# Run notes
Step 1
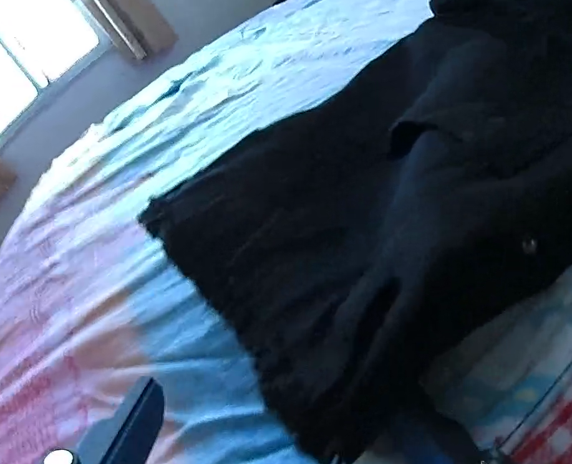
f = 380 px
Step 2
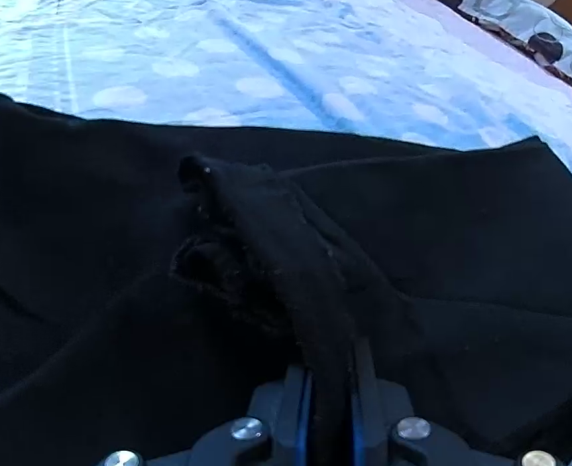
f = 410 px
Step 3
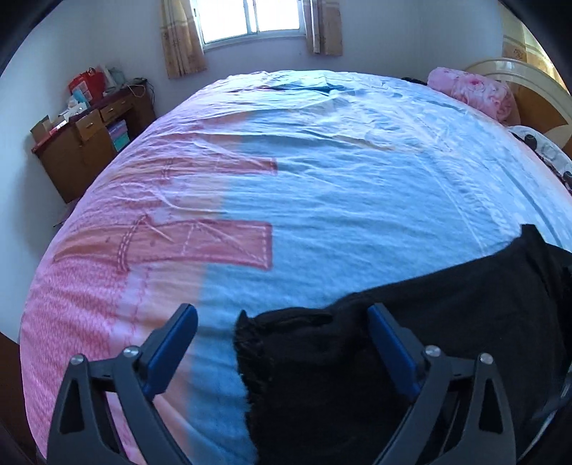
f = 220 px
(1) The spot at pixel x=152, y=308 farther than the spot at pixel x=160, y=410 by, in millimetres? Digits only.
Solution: 39
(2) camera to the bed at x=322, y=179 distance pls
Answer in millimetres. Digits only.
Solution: 225
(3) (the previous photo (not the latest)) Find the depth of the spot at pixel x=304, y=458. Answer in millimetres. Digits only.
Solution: 67
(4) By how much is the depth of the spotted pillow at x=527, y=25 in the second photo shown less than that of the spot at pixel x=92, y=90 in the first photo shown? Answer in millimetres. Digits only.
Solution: 1276
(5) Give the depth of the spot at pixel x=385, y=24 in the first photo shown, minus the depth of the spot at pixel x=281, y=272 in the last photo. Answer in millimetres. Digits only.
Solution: 270
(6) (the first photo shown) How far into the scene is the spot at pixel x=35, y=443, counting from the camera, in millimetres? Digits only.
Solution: 148
